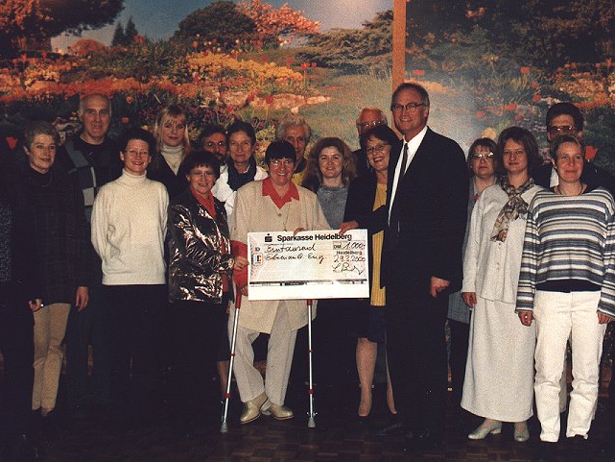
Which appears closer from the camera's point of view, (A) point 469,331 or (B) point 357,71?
(A) point 469,331

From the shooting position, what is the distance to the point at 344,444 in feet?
15.5

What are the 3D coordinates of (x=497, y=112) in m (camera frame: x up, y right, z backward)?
(1.03, 1.66, -6.76)

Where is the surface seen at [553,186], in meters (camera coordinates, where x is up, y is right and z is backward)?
(0.27, 1.50, -4.72)

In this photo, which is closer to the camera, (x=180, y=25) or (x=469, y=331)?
(x=469, y=331)

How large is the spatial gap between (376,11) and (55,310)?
3801mm

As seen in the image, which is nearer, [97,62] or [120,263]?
[120,263]

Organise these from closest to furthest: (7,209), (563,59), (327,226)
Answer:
(7,209), (327,226), (563,59)

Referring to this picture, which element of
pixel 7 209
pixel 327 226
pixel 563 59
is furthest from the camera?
pixel 563 59

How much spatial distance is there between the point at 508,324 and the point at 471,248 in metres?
0.52

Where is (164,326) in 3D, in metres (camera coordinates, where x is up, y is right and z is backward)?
(-0.63, -0.95, -5.13)

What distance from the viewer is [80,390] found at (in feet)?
17.8

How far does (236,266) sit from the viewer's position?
198 inches

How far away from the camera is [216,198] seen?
17.5 feet

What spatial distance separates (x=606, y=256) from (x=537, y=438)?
126 centimetres

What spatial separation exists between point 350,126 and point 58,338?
3229 millimetres

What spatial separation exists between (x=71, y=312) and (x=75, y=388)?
539 millimetres

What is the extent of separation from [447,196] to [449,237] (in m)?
0.24

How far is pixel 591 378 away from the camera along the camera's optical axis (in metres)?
4.35

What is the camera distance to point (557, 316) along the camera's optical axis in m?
4.35

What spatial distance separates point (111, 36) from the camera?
23.7 feet

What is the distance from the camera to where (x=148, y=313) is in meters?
5.02

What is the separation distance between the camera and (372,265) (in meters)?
5.18
